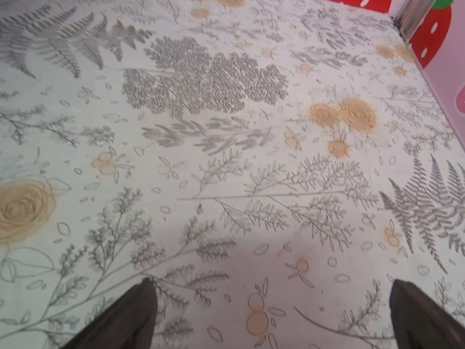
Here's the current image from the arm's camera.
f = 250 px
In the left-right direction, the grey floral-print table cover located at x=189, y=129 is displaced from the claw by 2.7in left.
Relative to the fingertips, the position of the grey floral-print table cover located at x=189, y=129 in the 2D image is higher.
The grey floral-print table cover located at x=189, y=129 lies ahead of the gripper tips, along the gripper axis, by 5.3in.
